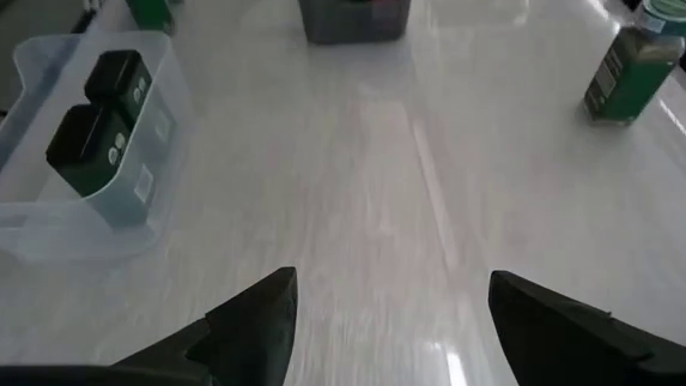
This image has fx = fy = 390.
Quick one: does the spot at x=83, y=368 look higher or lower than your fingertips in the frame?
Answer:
lower
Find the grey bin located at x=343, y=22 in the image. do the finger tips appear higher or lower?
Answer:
lower
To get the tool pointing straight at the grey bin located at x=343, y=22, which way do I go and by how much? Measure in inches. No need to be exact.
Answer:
1 inch left, 4 inches up
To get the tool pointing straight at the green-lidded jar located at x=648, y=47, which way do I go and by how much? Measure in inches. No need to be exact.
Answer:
9 inches right, 3 inches up
